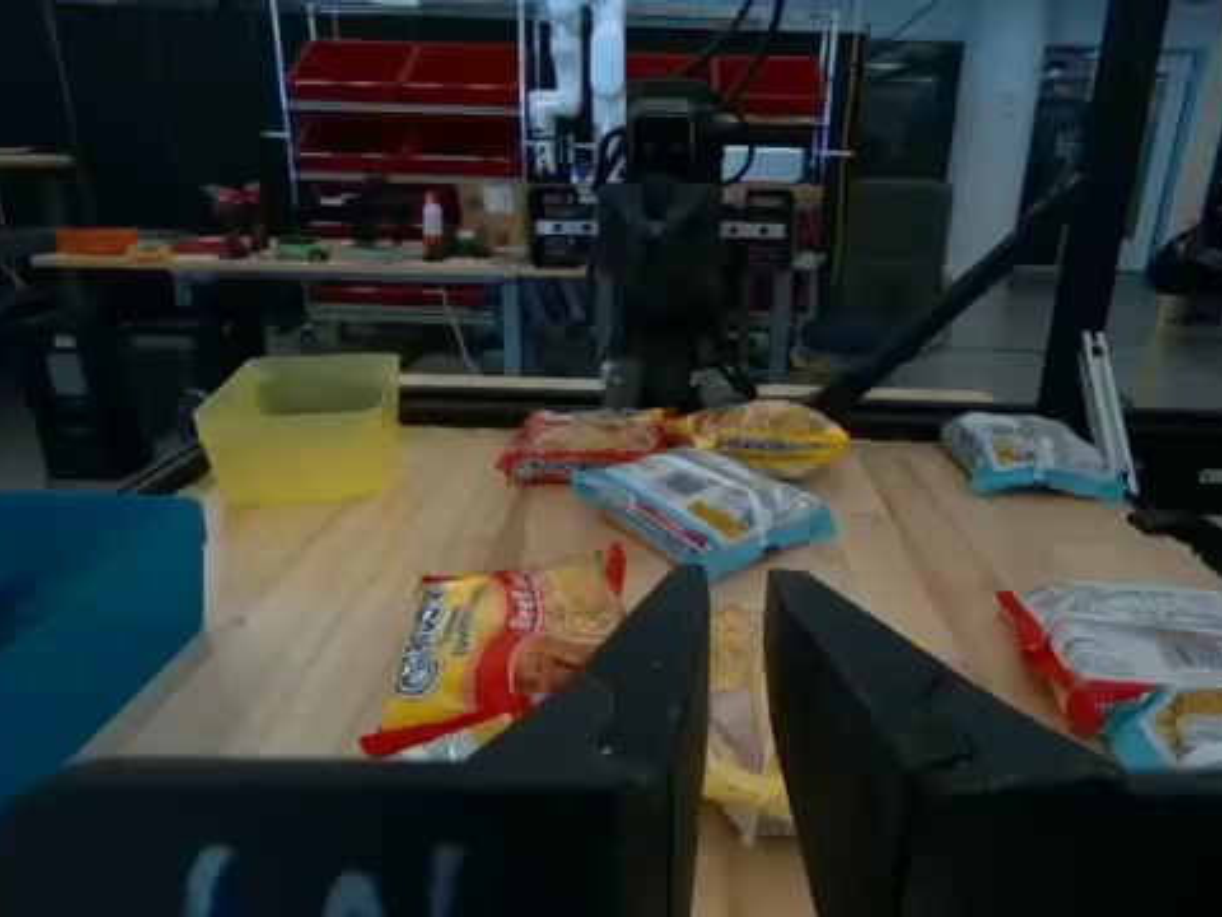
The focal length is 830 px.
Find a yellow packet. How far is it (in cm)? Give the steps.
Pixel: (777, 436)
Endpoints: (701, 411), (839, 457)
Span in the image = √((839 − 701)² + (457 − 411)²) = 145 px
Actual span ≈ 11.5 cm
Distance from the camera = focal length × actual span / span in the image = 830 × 11.5 / 145 = 65.8 cm
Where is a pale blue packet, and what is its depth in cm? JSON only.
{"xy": [1014, 449], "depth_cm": 66.3}
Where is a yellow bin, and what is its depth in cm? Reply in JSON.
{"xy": [296, 421], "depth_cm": 56.7}
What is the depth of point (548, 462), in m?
0.641
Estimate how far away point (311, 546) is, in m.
0.532
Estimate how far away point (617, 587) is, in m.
0.446
